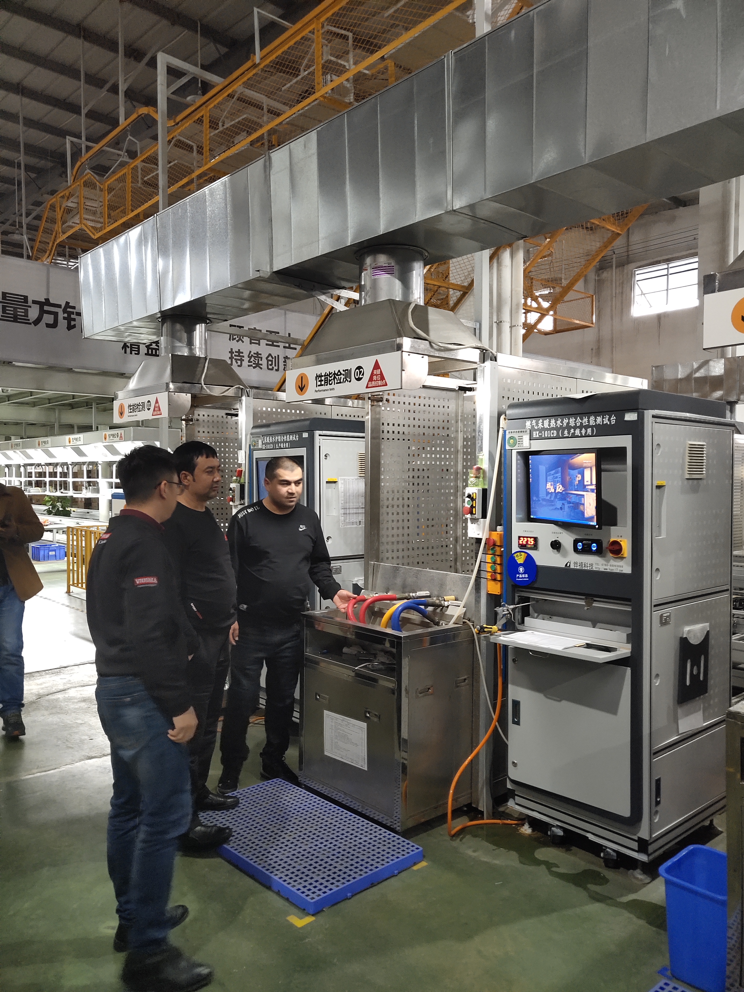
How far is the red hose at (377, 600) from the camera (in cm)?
409.2
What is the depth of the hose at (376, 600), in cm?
409.2
